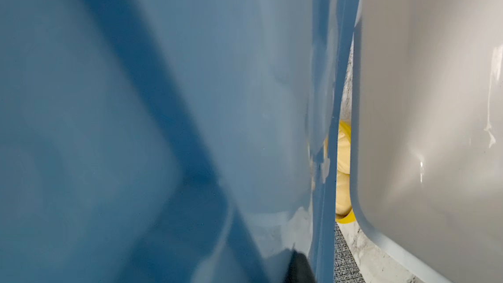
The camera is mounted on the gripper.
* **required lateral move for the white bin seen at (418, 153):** right
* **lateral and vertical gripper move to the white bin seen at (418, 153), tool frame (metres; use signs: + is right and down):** 0.15, 0.08
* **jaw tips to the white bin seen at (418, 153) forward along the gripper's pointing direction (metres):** 0.17
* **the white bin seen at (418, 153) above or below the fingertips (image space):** above
